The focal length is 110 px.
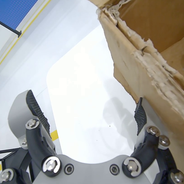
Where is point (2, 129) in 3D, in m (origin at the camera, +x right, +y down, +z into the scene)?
(-1.597, 0.664, 1.830)

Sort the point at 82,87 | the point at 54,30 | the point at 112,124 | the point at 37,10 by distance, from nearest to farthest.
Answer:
the point at 112,124, the point at 82,87, the point at 54,30, the point at 37,10

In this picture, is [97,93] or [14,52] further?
[14,52]

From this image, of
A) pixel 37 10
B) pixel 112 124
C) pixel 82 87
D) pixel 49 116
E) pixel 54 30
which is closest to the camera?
pixel 112 124

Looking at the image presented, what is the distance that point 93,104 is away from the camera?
0.902ft

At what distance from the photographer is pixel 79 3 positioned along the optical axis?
1574mm

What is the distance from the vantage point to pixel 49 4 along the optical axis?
2.05 metres

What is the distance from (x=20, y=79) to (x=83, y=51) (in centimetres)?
199.5

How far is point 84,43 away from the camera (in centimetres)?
33.9

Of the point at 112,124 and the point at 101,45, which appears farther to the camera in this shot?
the point at 101,45

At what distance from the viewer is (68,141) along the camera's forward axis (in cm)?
28.1

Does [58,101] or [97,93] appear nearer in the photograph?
[97,93]

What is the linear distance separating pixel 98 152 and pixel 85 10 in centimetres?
174.7

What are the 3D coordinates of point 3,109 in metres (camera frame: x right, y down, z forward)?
(-1.686, 0.330, 1.970)

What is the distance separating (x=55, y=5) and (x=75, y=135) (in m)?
2.43

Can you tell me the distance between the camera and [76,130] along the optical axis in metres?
0.28

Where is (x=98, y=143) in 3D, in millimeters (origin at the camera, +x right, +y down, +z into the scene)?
(14, 116, 242)

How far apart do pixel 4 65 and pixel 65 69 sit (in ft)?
9.49

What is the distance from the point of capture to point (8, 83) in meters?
2.11

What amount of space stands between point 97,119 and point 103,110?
0.086 feet

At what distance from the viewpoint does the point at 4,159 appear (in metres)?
1.03

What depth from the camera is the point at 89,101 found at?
28.2cm

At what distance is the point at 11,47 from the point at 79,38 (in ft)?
6.78
